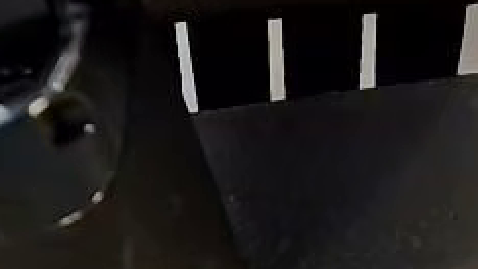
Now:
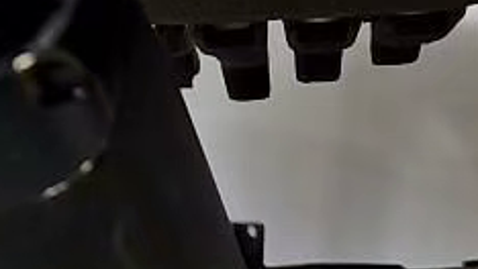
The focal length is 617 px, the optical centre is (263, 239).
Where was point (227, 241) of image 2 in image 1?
on the gripper
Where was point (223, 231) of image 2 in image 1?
on the gripper
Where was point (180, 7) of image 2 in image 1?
on the gripper
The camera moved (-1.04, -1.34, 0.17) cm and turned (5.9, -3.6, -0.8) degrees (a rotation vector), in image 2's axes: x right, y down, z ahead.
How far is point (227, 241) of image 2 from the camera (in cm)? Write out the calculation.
Match in image 1: it moves with the camera, so can't triangulate
Depth by eye ≈ 7.0 cm
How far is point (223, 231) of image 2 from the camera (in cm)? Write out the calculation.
Match in image 1: it moves with the camera, so can't triangulate
Depth by eye ≈ 7.0 cm
